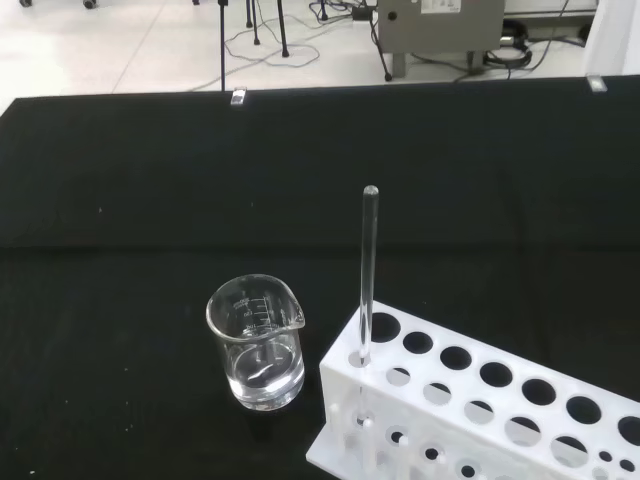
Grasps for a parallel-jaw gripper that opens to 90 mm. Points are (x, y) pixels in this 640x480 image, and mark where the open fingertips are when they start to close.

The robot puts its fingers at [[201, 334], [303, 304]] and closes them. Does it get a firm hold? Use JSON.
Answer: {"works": true}

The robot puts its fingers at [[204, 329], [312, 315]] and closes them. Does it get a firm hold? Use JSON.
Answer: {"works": true}

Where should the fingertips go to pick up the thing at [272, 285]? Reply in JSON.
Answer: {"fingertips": [[201, 345], [313, 316]]}

